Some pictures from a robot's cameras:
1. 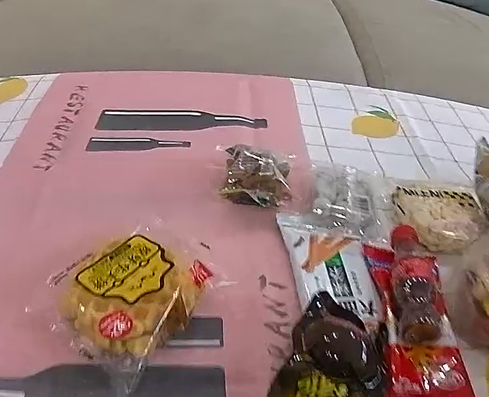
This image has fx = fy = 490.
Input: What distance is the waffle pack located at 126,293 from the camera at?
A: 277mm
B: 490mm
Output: A
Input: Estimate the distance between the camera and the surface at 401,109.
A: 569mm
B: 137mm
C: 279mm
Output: A
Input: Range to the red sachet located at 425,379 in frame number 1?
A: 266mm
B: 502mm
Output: A
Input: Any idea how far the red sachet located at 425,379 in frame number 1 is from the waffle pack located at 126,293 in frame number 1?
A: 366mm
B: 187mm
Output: B
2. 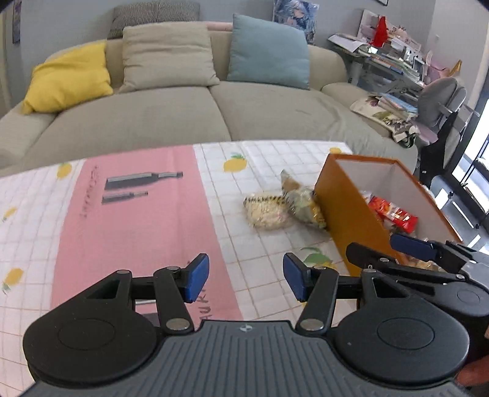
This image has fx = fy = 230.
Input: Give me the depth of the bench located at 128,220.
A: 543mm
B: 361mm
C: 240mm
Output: B
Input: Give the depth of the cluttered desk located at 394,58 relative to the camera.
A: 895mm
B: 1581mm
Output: A
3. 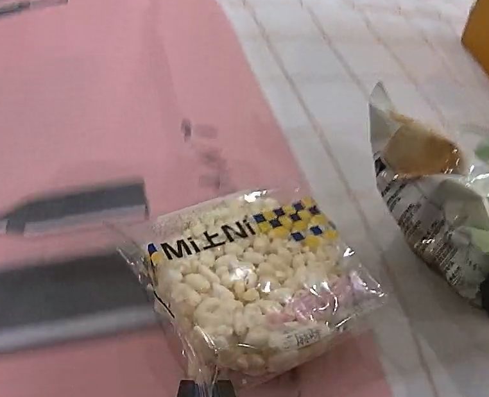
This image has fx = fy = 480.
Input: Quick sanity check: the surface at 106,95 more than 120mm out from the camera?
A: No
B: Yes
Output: B
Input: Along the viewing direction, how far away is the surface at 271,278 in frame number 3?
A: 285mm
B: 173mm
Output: B
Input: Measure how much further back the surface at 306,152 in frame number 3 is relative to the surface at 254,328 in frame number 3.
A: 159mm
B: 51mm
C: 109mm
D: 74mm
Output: C
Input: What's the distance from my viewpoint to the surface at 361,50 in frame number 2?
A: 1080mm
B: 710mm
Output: A
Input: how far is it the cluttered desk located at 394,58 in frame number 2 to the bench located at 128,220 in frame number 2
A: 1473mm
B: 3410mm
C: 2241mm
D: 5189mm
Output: A
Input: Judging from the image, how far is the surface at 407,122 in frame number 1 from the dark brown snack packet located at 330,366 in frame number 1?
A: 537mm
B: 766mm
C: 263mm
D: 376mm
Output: D
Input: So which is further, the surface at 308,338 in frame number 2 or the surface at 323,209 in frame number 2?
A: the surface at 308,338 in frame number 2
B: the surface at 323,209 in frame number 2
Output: B
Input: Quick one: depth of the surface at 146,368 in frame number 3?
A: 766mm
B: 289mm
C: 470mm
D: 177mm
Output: D
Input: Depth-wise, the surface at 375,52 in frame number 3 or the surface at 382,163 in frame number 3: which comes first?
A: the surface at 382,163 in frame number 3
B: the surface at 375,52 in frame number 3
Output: A
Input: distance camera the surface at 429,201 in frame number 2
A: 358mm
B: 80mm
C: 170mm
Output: A
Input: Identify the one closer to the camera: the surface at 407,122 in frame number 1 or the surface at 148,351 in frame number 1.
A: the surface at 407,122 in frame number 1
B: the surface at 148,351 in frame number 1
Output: B
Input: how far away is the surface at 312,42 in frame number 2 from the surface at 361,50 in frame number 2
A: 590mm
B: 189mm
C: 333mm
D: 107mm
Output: C
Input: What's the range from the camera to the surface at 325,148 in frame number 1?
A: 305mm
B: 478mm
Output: B
